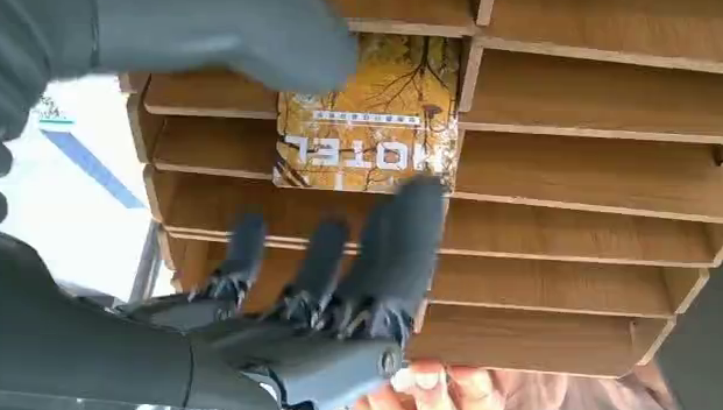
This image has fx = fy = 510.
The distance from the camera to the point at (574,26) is 5.6 inches.
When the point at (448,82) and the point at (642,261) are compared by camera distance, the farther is the point at (642,261).
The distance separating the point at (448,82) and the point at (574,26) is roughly 1.4 inches.
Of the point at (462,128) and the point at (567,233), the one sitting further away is the point at (567,233).
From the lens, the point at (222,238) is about 7.3 inches away.
